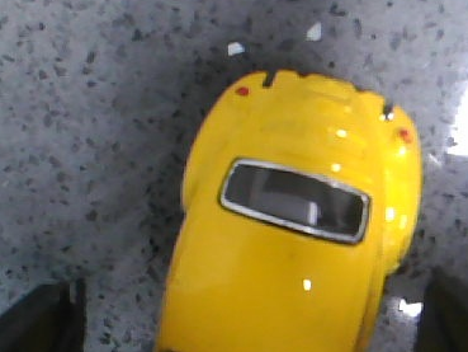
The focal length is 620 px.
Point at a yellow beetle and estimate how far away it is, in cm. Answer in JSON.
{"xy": [302, 179], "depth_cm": 10.9}
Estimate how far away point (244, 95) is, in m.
0.123
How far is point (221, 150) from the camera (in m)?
0.116
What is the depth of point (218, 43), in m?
0.141
